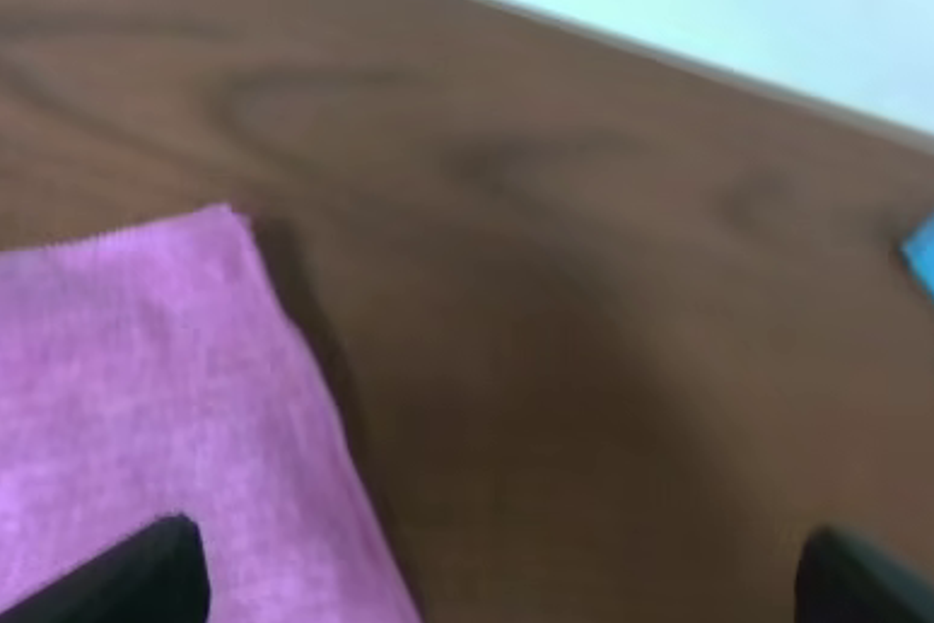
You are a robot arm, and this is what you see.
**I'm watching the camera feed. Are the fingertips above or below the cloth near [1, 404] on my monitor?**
The fingertips appear below the cloth near [1, 404] in the picture.

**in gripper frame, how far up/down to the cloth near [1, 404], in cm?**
The up/down move of the end effector in its own frame that lines it up with the cloth near [1, 404] is 6.0 cm down.

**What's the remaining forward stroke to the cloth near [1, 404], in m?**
Roughly 0.133 m.

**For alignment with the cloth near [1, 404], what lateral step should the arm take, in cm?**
15.4 cm left to line up with the cloth near [1, 404].

